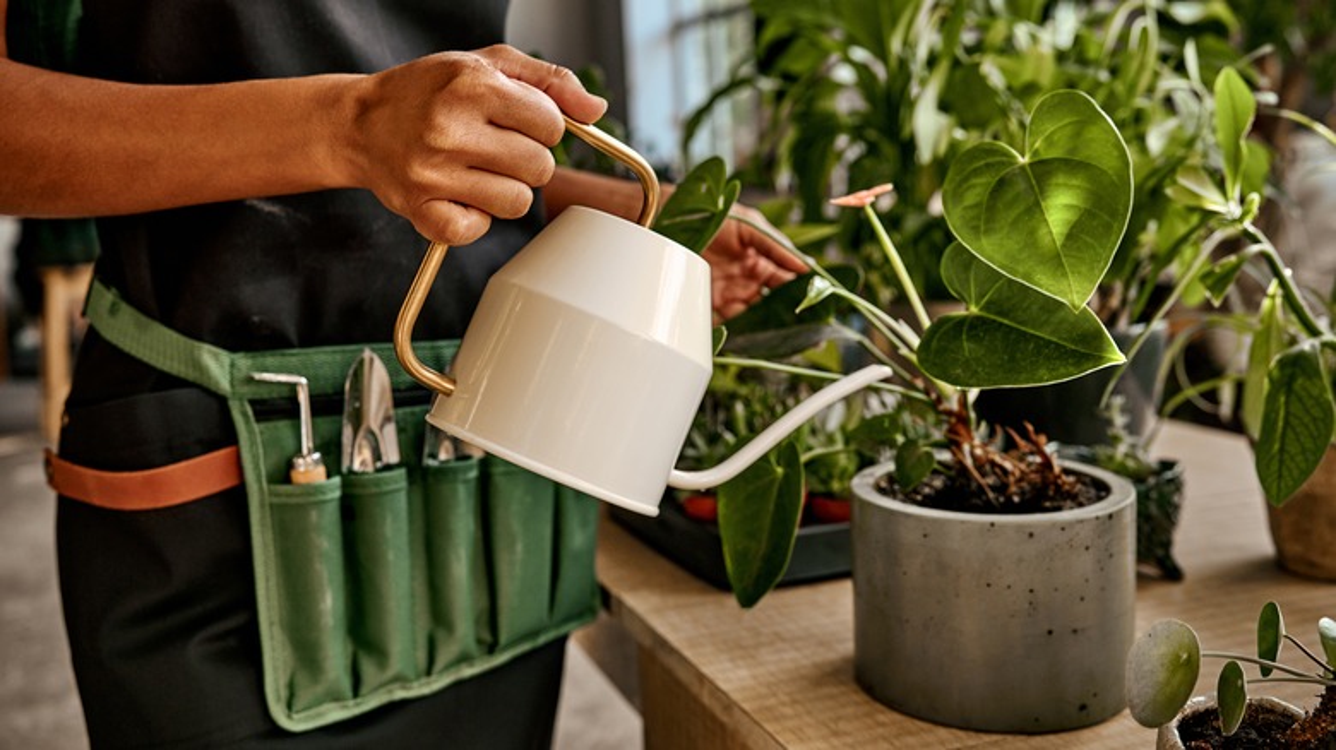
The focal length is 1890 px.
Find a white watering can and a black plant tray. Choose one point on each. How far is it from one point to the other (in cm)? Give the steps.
White watering can: at (593, 355), depth ≈ 86.8 cm
Black plant tray: at (708, 548), depth ≈ 126.3 cm
Difference in the image plane ≈ 13.9 cm
Depth difference = 126.3 − 86.8 = 39.5 cm
Total distance = √(difference in the image plane² + depth difference²) = √(13.9² + 39.5²) = 41.9 cm
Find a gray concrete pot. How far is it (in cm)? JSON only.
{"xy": [996, 610], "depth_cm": 99.4}
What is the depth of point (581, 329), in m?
0.87
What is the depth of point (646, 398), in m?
0.88
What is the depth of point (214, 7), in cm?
109.5
